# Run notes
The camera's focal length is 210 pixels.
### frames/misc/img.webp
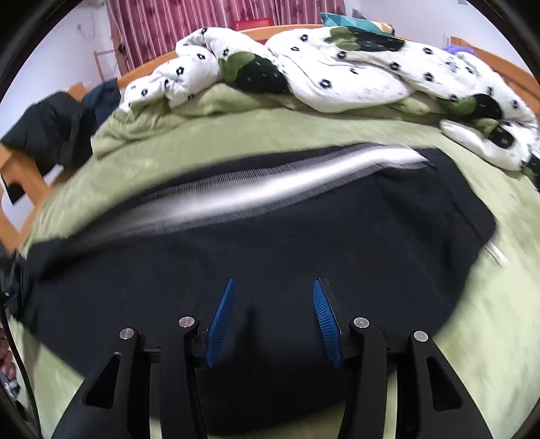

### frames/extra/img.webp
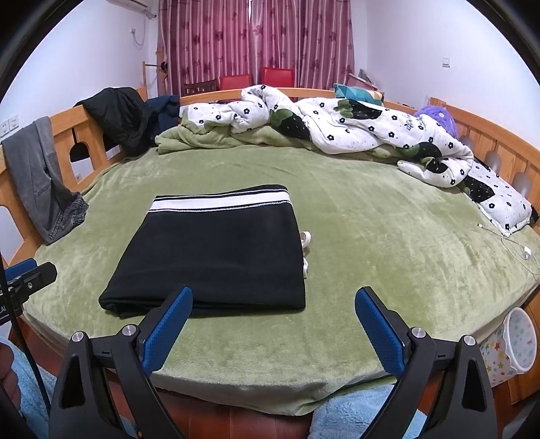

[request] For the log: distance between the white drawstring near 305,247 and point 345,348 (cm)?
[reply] ~18cm
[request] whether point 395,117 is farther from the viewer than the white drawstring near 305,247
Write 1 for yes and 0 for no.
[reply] 1
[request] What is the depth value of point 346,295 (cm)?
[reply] ~30cm
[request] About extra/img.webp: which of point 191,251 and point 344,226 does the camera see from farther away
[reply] Point 344,226
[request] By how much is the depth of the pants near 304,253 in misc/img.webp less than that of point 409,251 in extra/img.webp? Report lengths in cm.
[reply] 20cm
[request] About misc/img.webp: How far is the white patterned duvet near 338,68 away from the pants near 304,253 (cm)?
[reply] ~44cm
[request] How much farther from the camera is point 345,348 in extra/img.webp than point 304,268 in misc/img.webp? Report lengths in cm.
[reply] 8cm
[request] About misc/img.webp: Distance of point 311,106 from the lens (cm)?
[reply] ~40cm
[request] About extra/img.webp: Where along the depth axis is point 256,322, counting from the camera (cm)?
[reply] ~27cm
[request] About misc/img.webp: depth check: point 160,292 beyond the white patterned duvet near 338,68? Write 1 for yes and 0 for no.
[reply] 0
